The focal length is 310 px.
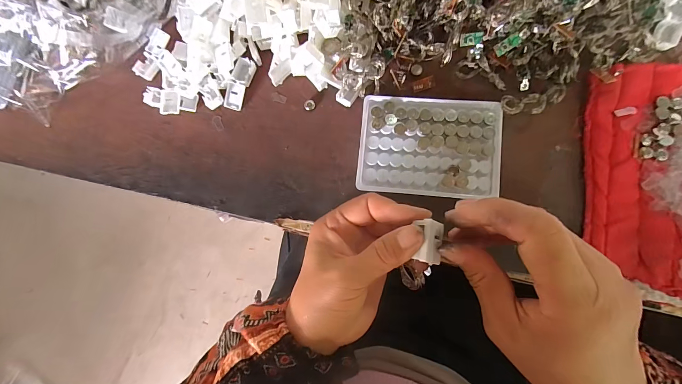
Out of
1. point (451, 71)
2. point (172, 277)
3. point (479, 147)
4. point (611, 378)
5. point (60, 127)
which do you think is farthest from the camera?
point (172, 277)

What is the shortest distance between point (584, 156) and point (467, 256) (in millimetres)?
202

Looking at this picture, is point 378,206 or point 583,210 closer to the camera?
point 378,206

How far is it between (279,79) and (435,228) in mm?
225

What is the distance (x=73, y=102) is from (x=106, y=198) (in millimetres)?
1140

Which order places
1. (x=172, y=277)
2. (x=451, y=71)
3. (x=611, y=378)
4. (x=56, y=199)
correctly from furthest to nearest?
(x=56, y=199), (x=172, y=277), (x=451, y=71), (x=611, y=378)

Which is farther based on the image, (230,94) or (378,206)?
(230,94)

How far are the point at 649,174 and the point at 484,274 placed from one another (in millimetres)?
230

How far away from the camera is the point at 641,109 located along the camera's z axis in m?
0.287

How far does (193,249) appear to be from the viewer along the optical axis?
1.045 metres

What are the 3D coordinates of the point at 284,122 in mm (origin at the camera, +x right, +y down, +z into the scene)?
(-60, -73, 329)

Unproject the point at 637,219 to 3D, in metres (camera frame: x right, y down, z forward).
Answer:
(0.266, 0.024, 0.280)

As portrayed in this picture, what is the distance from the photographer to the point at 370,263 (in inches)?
7.56

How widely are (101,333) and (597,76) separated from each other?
1.481 m

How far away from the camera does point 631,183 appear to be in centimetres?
28.3

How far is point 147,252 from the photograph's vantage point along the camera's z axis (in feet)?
3.557

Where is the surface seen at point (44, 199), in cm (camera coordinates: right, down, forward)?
(-110.6, 2.7, 115.4)

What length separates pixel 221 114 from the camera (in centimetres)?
33.9

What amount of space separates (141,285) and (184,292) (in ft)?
0.551

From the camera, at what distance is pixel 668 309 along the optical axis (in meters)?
0.271

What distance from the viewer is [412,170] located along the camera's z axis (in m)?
0.297

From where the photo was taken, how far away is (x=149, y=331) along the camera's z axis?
104.6 cm

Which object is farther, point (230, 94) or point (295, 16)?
point (230, 94)
